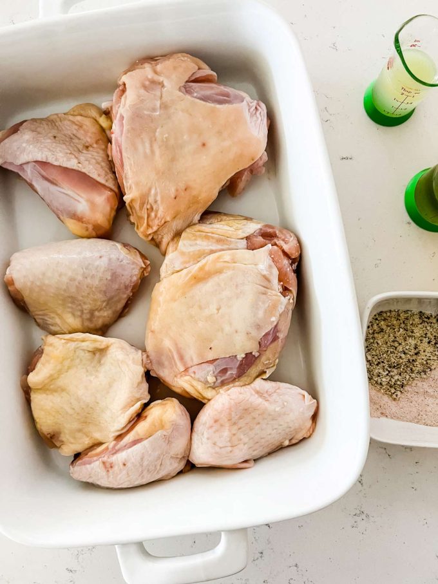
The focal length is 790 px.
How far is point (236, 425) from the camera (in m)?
0.635
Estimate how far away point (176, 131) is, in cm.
65.7
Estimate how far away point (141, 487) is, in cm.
65.9
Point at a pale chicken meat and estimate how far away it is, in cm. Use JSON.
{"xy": [181, 142], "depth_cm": 65.8}
